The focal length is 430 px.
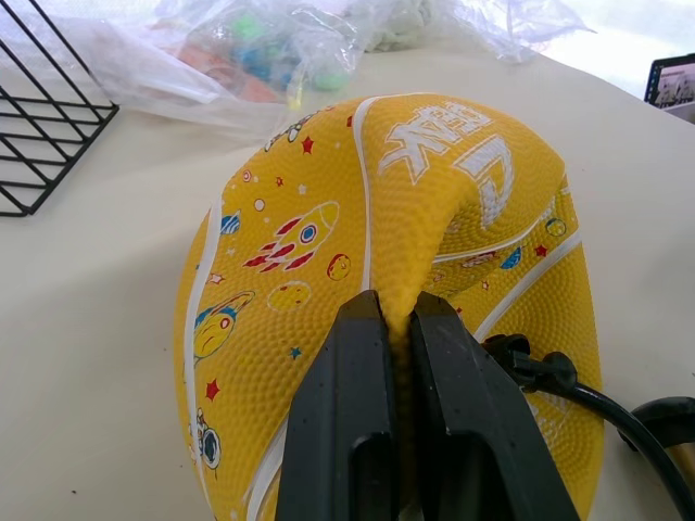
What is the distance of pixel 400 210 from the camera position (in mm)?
88

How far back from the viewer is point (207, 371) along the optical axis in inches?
4.49

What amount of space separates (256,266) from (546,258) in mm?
112

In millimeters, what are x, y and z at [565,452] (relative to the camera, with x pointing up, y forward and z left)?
(-68, 148, -77)

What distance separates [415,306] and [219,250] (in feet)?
0.296

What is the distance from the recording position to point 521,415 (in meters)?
0.061

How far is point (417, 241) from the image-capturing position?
83mm

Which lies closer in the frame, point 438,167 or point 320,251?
point 438,167

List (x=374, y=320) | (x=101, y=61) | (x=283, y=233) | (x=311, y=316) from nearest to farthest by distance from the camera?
(x=374, y=320)
(x=311, y=316)
(x=283, y=233)
(x=101, y=61)

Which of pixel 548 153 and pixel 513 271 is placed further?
pixel 513 271

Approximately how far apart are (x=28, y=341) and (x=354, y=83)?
1.257ft

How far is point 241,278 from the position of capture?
0.443 feet

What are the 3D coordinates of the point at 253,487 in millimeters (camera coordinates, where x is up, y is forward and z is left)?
(-51, 94, 21)

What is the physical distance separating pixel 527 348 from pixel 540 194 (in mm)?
58

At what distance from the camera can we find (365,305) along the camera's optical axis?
0.270ft

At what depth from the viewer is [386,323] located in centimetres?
8.1

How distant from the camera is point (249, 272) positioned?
0.444 feet

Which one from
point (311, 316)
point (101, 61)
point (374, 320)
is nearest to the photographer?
point (374, 320)

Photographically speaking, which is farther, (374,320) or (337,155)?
(337,155)

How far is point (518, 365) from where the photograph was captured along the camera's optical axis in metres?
0.140

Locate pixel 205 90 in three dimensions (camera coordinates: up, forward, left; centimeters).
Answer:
(13.1, 33.1, 10.9)

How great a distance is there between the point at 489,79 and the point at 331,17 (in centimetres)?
20.6

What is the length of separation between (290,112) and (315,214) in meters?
0.283
